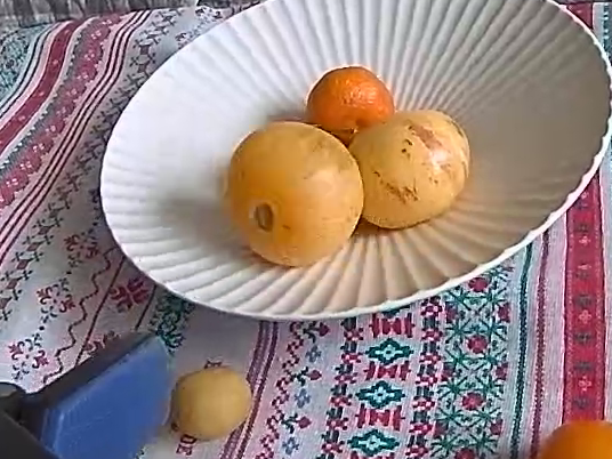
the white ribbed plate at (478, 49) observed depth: 38.5 centimeters.
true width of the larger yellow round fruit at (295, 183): 4.9 centimeters.
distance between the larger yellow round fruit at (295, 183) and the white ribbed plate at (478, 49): 12.8 centimeters.
